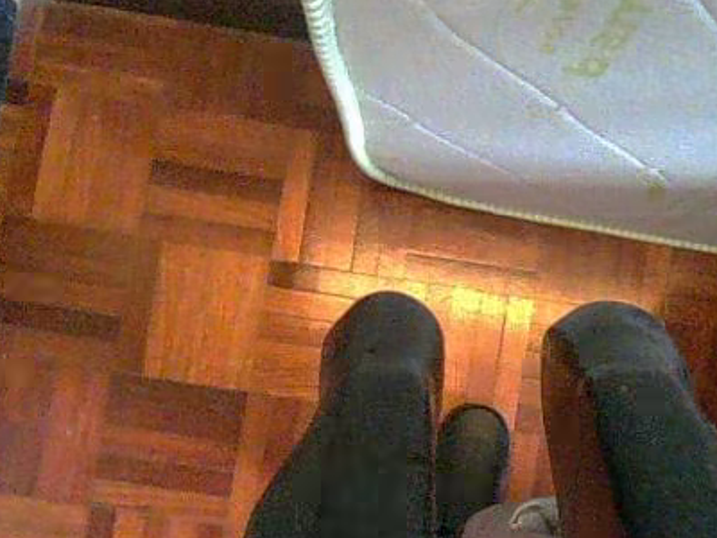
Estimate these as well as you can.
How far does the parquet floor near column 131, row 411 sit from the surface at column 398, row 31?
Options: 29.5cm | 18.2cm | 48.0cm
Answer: 48.0cm
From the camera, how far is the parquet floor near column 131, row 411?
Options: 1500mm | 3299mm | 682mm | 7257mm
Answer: 682mm
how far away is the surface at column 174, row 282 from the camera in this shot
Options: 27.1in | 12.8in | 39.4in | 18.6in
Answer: 27.1in
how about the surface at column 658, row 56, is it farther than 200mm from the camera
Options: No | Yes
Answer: Yes
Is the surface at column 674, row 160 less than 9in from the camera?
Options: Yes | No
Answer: No
